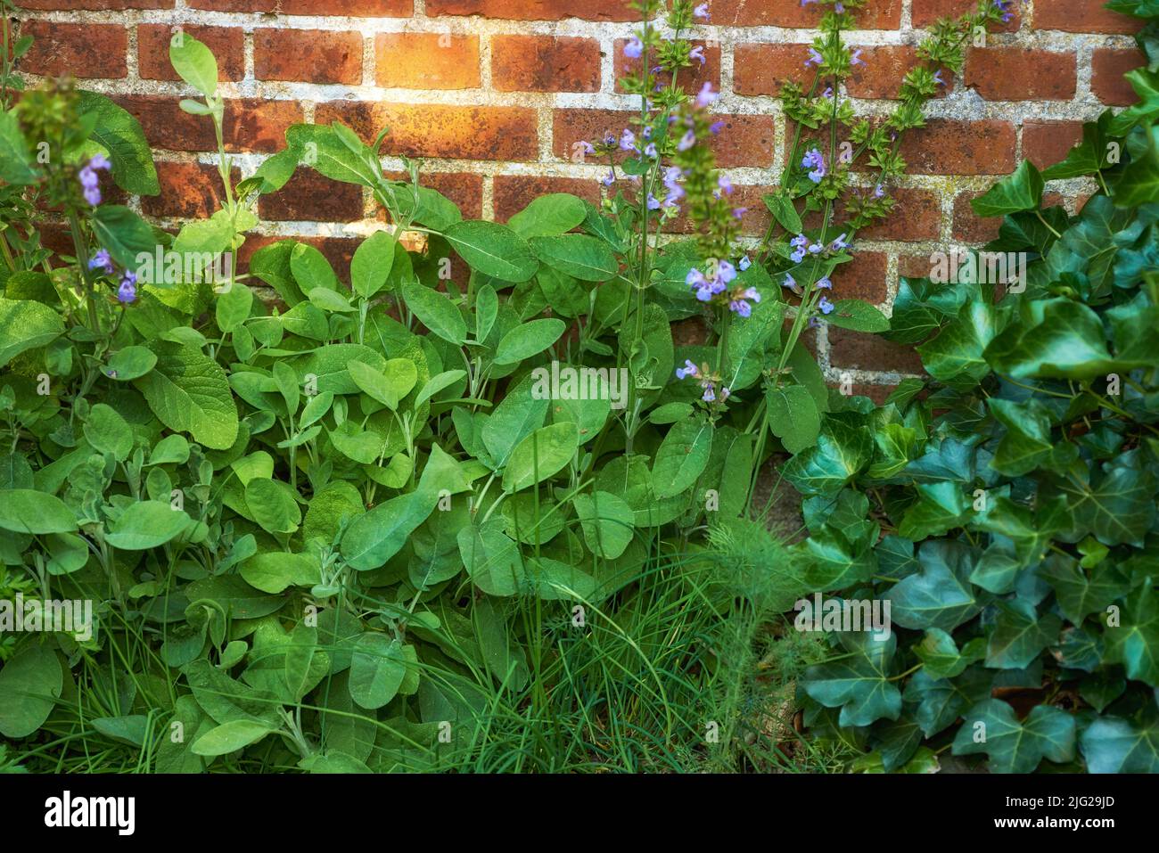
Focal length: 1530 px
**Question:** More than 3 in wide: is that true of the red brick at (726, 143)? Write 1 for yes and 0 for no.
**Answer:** 1

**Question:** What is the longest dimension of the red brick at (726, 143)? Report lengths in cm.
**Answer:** about 22.3 cm

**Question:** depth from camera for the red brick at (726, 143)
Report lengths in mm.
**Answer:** about 1563 mm

